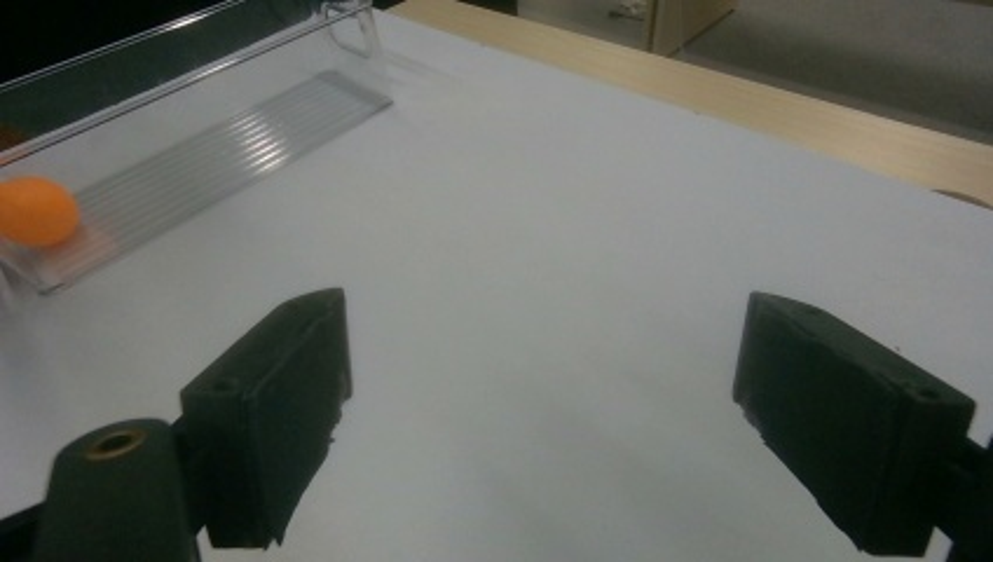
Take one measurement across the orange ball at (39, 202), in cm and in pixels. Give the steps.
True size ≈ 3.8 cm
Edges: (39, 179), (39, 244)
Size in the image = 244 - 179 = 65 px
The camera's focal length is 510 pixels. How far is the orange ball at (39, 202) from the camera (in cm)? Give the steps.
Depth = focal length · true size / size in the image = 510 · 3.8 / 65 = 29.8 cm
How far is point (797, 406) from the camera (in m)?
0.08
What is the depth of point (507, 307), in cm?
24.8
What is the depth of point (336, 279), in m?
0.27
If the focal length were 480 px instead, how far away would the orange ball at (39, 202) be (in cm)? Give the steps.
Depth = focal length · true size / size in the image = 480 · 3.8 / 65 = 28.1 cm
